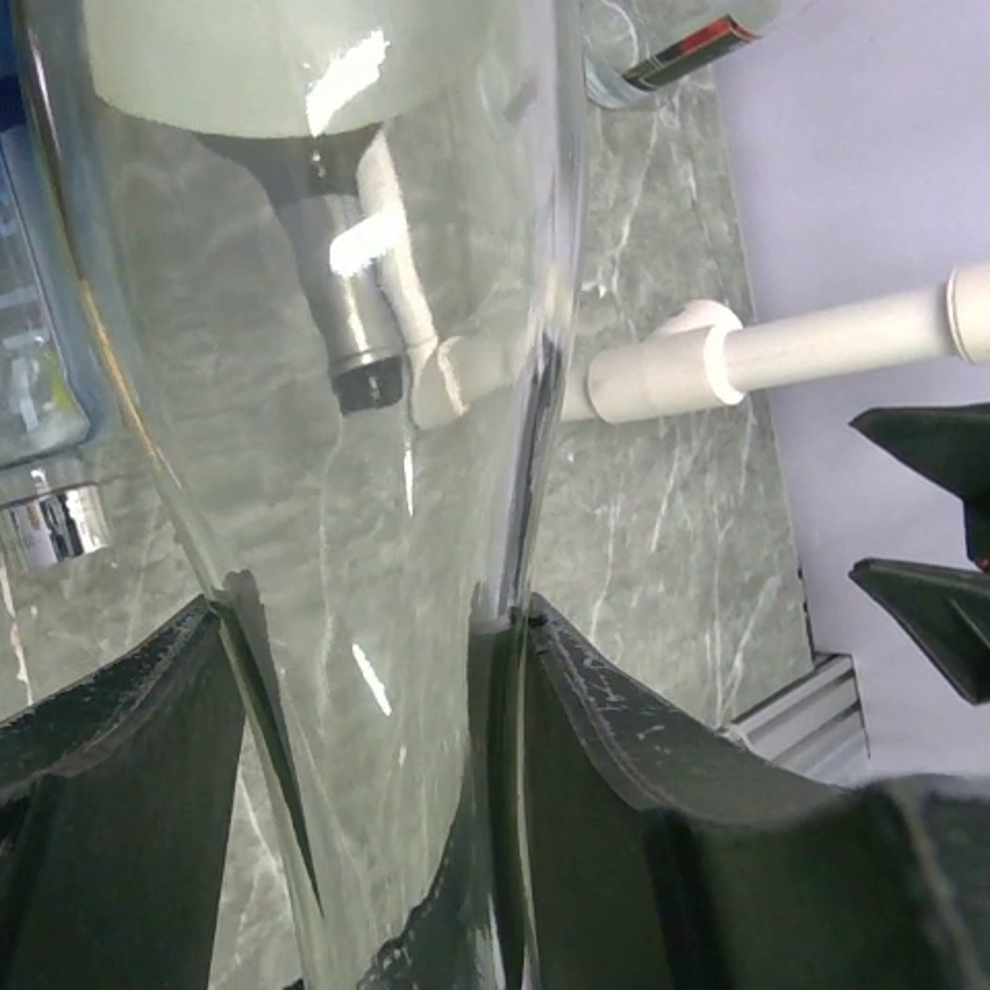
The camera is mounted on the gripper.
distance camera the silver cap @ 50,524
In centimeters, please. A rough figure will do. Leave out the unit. 28
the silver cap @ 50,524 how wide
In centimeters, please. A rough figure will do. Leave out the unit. 2
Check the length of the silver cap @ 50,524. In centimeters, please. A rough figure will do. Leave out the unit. 3
